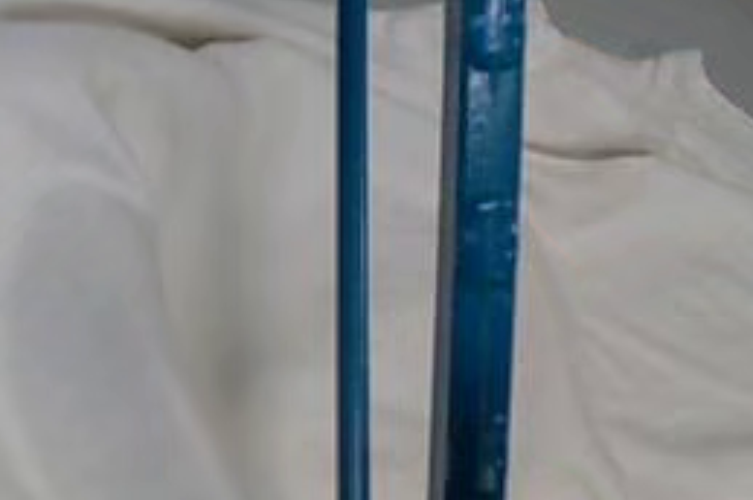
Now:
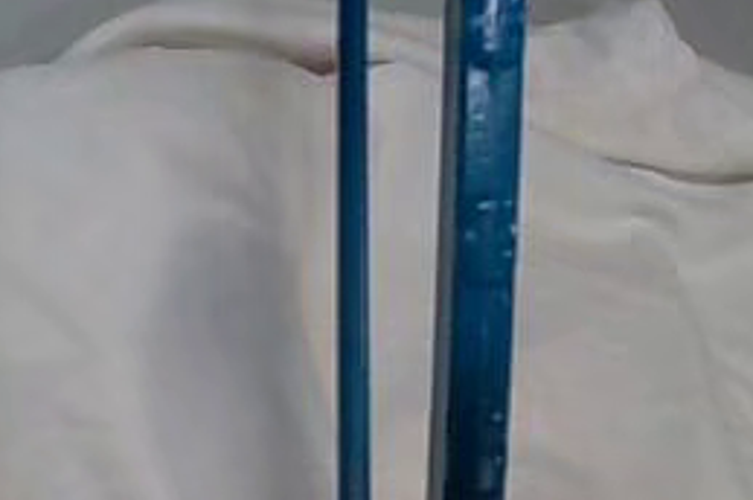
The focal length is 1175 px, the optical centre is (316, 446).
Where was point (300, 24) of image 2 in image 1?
[172, 2]
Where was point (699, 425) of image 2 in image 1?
[554, 383]
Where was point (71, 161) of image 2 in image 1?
out of view
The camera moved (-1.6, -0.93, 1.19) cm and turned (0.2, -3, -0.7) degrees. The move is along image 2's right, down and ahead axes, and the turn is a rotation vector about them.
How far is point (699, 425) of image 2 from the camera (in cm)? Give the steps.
Match in image 1: (554, 383)
Lens distortion: small
With the camera's turn undone = (554, 383) rotated by (-0.2, 3, 0.7) degrees = (619, 390)
Shift in x = 619 - 699 = -80 px
Pixels from centre = 619 - 316 = 303 px
Depth = (focal length * move right - pixels from centre * move ahead) / shift = (1175 * (-1.6) - 303 * 1.19) / (-80) = (-1880 - 360.57) / (-80) = -2240.57 / (-80) = 28.0 cm
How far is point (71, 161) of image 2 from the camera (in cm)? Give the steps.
Match in image 1: out of view, so can't triangulate
Depth: about 22.8 cm
